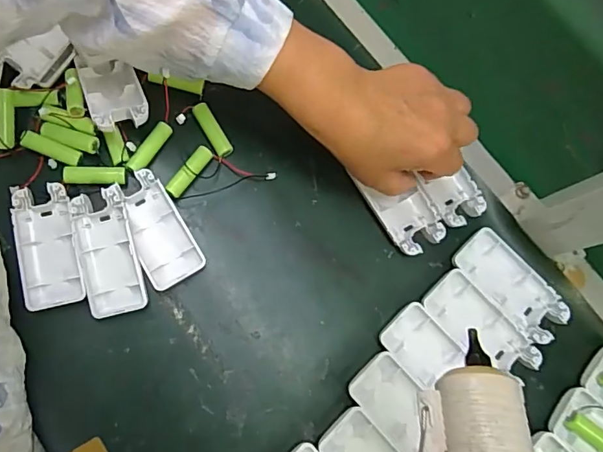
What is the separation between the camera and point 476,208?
1.381 feet

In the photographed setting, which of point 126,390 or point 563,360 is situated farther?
point 563,360

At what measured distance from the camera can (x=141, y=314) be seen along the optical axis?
36.3 centimetres

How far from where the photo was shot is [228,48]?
29.6 centimetres

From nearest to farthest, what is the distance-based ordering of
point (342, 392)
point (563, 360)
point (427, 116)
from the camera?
1. point (427, 116)
2. point (342, 392)
3. point (563, 360)

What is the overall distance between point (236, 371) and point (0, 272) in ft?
0.613

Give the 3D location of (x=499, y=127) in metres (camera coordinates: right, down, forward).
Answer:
(0.185, -0.095, 0.480)

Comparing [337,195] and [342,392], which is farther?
[337,195]

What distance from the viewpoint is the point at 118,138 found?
1.227 feet

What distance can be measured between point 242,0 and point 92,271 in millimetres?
228

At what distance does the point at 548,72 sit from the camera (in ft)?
1.644

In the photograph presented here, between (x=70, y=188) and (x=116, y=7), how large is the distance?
157mm

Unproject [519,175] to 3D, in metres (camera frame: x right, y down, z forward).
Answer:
(0.198, -0.048, 0.468)

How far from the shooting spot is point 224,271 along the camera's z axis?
0.386 metres

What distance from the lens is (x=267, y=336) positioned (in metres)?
0.378

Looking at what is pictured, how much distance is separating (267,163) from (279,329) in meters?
0.140

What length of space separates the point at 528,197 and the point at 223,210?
0.266m

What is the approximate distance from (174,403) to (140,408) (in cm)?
2.6

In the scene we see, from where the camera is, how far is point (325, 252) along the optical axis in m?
0.403

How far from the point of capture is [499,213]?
43.0cm

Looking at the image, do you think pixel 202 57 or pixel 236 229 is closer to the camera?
pixel 202 57

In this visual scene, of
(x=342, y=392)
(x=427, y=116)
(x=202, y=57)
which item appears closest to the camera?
(x=202, y=57)

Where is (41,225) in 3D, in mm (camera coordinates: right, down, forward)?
(-210, 0, 357)
